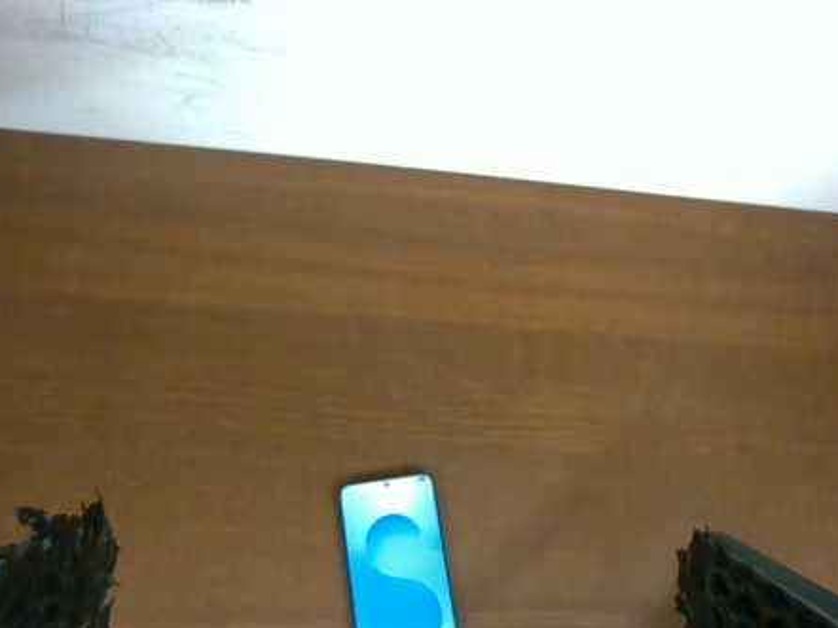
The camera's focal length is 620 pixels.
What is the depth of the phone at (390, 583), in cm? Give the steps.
Real span ≈ 7.4 cm
Opposite edges: (351, 589), (448, 575)
Span in pixels = √((448 − 351)² + (589 − 575)²) = 98 px
Distance = focal length × real span ÷ span in pixels = 620 × 7.4 ÷ 98 = 46.8 cm
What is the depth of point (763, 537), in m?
0.51
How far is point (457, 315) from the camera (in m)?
0.54
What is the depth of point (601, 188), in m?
0.59
